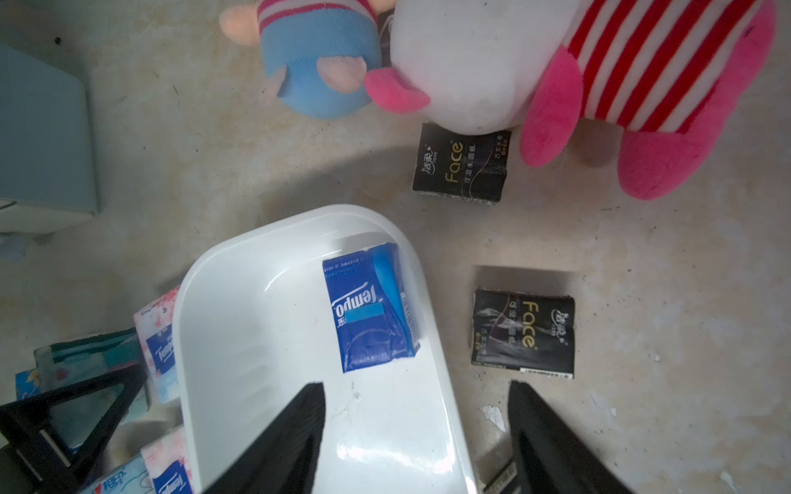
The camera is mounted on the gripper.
> Give the sideways, vertical and forward/back distances from the fingertips to the black packet seen at column 459, row 168.
1.4 inches right, 1.8 inches up, 5.0 inches forward
> How far ahead along the tool axis is the blue packet seen at column 372, row 316 from the TCP?
3.1 inches
> pointing line of jaws within 1 inch of the blue packet seen at column 372, row 316
no
